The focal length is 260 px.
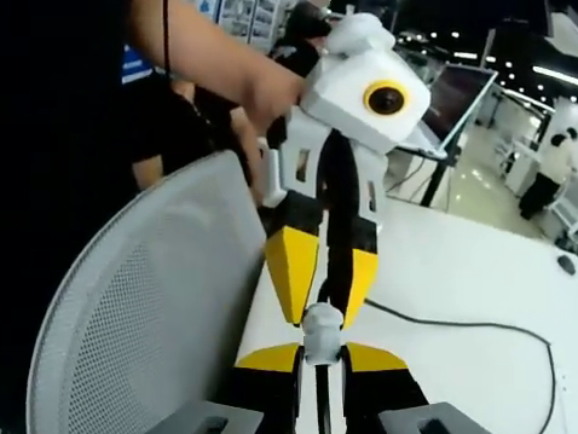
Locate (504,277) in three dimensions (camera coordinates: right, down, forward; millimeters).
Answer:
(483, 137, 414)

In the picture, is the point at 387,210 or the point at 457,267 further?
the point at 387,210

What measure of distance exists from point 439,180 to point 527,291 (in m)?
0.421

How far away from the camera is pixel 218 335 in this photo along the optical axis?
287mm

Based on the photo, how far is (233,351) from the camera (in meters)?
0.289

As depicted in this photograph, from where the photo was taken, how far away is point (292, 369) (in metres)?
0.078

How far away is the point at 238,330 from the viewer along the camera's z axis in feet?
1.032

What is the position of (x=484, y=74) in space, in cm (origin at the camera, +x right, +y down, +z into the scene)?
(41.6, -31.9, 37.1)

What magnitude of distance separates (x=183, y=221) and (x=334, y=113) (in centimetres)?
20.6

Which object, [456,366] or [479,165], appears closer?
[456,366]

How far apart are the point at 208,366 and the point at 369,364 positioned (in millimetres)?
246

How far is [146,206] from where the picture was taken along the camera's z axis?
9.08 inches

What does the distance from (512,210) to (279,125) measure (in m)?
3.681

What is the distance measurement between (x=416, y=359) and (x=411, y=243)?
25.1 centimetres

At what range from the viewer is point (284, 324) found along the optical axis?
0.309m

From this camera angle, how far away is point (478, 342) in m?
0.291

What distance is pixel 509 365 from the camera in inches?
9.72

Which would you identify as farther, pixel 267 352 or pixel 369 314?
pixel 369 314

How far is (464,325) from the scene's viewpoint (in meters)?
0.320

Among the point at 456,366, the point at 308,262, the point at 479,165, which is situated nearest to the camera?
the point at 308,262

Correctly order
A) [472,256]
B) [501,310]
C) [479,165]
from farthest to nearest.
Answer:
1. [479,165]
2. [472,256]
3. [501,310]

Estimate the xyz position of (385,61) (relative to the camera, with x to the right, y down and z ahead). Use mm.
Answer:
(51, -87, 115)

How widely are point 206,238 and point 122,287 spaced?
12.7 cm
